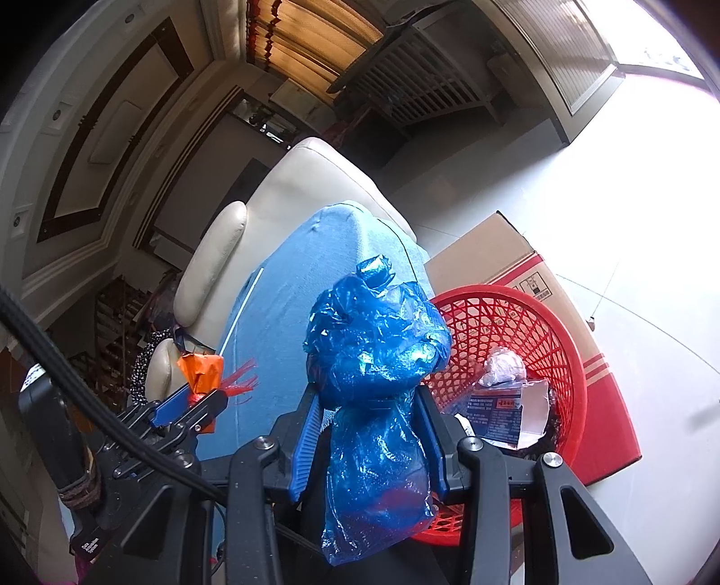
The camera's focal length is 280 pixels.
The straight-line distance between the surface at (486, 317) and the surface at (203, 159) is 508.2 cm.
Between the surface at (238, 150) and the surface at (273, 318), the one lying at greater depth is the surface at (238, 150).
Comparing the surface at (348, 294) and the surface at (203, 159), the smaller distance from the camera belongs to the surface at (348, 294).
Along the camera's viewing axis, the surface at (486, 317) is 27.1 cm out.
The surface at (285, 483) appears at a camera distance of 6.3 cm.
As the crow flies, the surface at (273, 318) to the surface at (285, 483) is 49.8 cm.
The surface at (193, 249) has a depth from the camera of 407.5 cm.
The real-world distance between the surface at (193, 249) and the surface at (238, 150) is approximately 186.7 cm.
